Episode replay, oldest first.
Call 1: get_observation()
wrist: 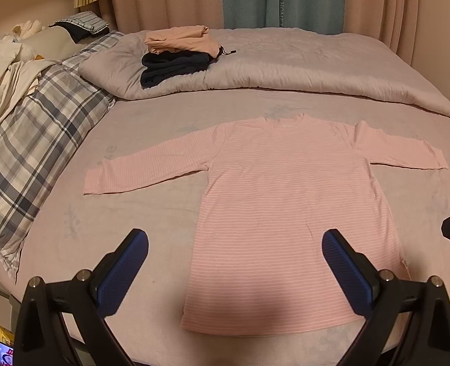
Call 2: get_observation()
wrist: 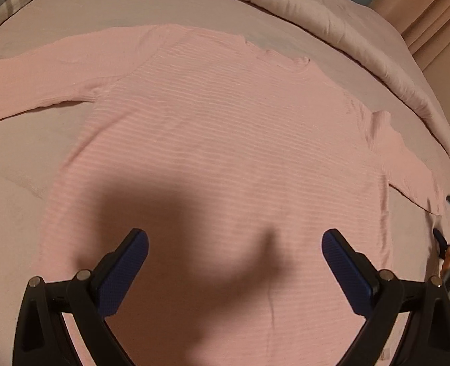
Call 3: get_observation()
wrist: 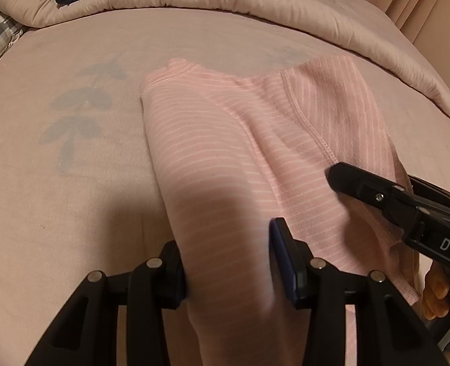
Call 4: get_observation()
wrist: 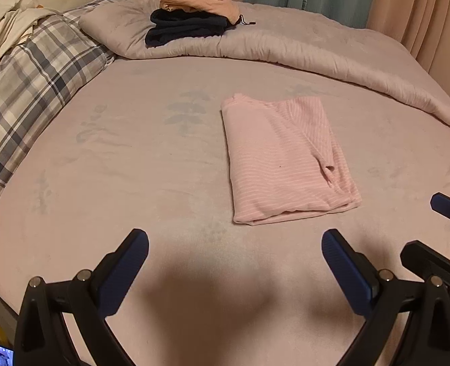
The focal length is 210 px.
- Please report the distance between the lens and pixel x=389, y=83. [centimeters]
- ~46.8 cm.
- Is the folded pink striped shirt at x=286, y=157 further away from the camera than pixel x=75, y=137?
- No.
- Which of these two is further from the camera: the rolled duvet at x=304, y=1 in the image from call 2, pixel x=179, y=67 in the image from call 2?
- The rolled duvet at x=304, y=1 in the image from call 2.
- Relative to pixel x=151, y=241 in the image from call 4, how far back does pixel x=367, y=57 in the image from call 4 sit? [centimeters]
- ~31.5 cm.
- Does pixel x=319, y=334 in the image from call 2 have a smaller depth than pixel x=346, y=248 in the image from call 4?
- No.
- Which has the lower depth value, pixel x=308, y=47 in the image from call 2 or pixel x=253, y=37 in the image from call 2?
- Pixel x=253, y=37 in the image from call 2.
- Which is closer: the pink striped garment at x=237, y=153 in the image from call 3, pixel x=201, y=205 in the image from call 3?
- Pixel x=201, y=205 in the image from call 3.
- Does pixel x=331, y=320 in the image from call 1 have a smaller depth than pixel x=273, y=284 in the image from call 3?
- No.
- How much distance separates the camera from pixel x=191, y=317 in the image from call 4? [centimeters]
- ~20.0 cm.
